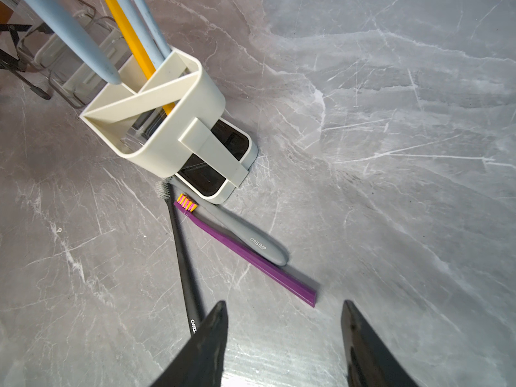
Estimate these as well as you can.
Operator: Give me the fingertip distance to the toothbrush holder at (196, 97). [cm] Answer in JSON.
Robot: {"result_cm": 13.5}
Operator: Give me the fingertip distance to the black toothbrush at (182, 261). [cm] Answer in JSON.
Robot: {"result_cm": 17.1}
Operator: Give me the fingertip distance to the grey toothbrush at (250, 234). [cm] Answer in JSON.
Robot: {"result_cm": 12.9}
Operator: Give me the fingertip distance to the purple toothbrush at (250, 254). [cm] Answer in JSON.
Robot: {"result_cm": 11.9}
